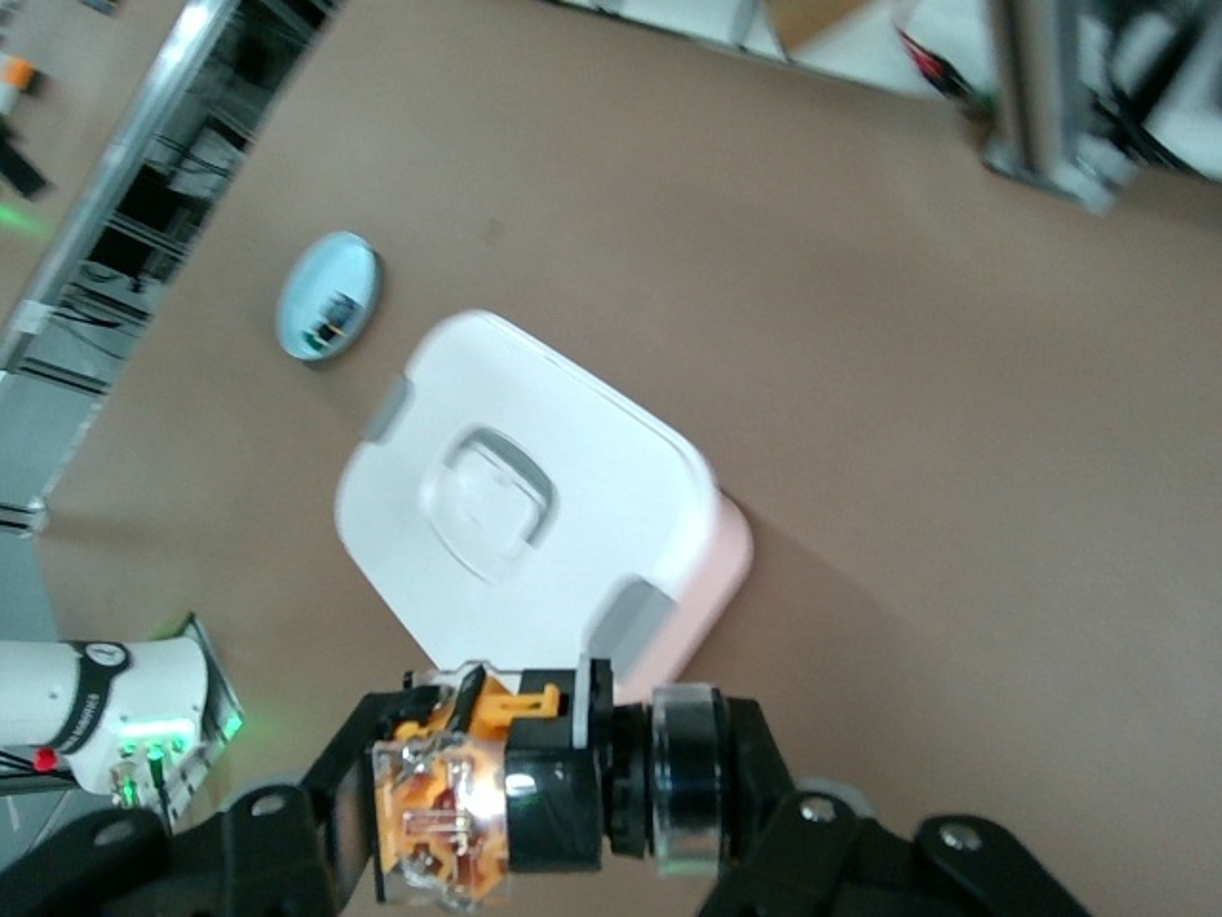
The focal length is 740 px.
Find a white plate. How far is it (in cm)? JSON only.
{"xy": [337, 276], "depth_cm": 100.1}
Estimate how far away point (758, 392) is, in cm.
63.3
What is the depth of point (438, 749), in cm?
12.8
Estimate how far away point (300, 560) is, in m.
0.90
